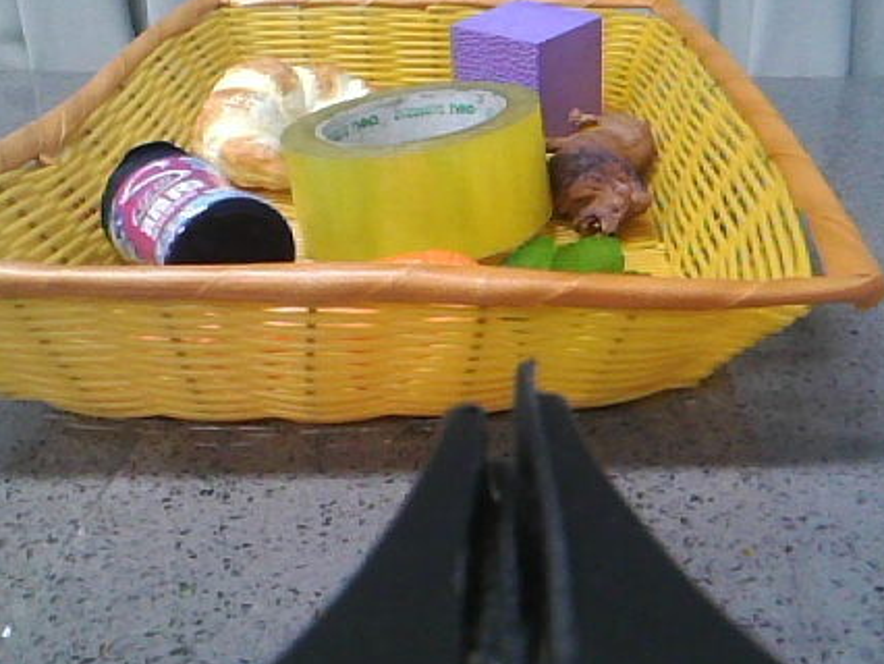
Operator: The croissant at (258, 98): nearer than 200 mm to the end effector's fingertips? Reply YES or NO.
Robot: NO
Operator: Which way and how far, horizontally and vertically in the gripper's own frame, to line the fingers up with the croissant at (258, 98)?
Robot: left 118 mm, then down 57 mm
